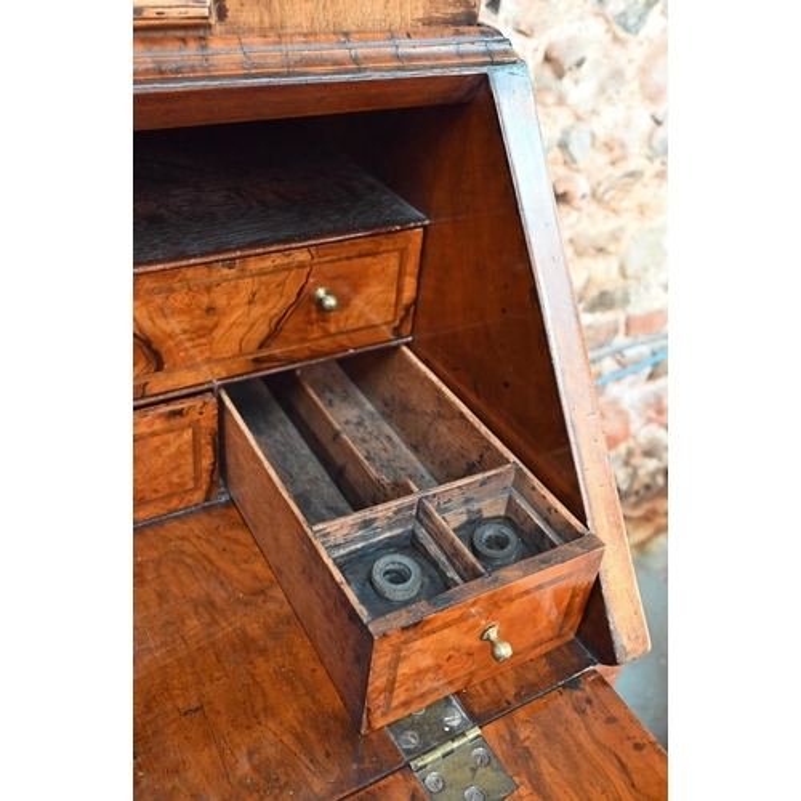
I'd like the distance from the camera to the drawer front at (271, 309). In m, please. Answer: 0.852 metres
